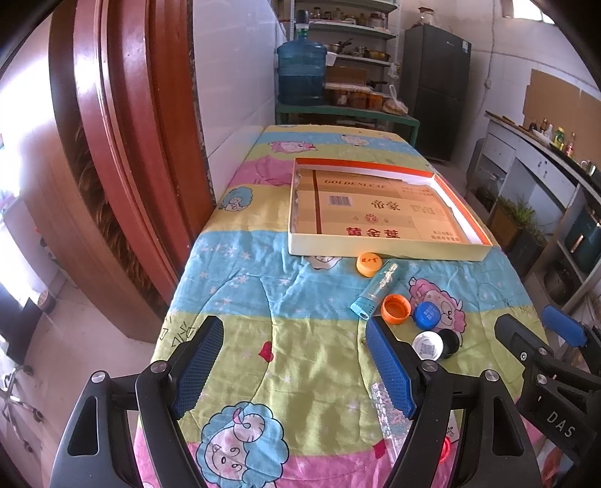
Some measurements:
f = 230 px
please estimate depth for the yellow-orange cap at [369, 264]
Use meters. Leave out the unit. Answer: 0.252
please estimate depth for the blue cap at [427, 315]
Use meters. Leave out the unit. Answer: 0.203
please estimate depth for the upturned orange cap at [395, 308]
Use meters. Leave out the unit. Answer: 0.220
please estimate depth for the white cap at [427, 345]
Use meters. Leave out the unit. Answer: 0.179
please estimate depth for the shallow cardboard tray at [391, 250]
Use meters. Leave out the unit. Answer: 0.265
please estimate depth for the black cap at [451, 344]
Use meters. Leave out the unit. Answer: 0.180
